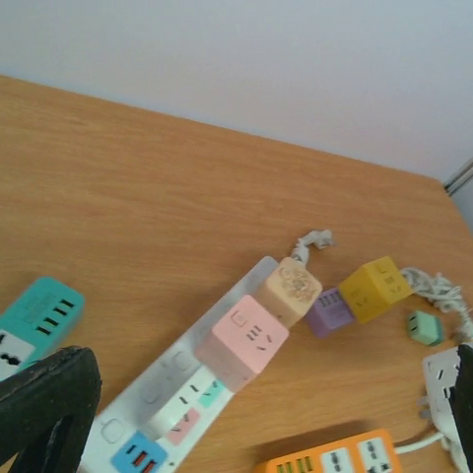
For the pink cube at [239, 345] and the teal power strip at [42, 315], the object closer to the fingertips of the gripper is the pink cube.
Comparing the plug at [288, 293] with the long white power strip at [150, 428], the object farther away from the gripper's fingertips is the plug.
